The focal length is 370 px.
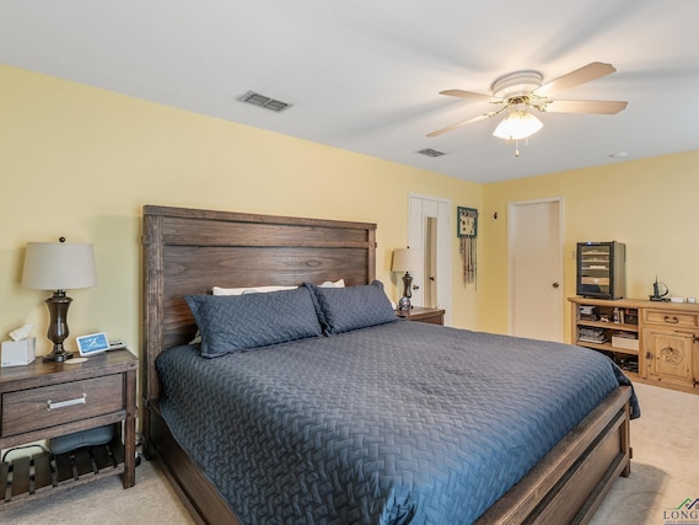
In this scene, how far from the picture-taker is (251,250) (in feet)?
9.89

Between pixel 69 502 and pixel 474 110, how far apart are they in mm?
3547

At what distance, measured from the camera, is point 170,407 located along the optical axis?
7.29 feet

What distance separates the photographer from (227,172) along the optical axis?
3.02m

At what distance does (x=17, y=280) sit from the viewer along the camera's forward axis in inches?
84.5

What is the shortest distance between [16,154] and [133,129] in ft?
2.21

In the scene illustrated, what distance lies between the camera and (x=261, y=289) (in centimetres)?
294

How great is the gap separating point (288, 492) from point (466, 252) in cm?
466

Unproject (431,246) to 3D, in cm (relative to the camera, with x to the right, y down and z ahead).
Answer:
(107, -21, 494)

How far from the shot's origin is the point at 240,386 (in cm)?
170

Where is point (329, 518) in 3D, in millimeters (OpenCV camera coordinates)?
(-59, 757, 1108)

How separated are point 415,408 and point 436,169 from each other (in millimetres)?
3780

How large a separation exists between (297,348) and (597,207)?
4197 mm

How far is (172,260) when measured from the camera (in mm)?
2598

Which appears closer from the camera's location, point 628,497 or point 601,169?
point 628,497

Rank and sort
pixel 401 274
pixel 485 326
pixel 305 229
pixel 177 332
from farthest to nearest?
pixel 485 326, pixel 401 274, pixel 305 229, pixel 177 332

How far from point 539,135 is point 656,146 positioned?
136 cm

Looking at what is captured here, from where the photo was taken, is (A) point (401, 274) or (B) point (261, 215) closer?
(B) point (261, 215)

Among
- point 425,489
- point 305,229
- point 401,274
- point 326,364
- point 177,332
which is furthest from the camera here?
point 401,274

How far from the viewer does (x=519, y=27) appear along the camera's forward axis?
1836 millimetres

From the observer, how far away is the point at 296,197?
347cm

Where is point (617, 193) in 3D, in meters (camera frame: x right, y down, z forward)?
(3.13, -0.80, 4.48)
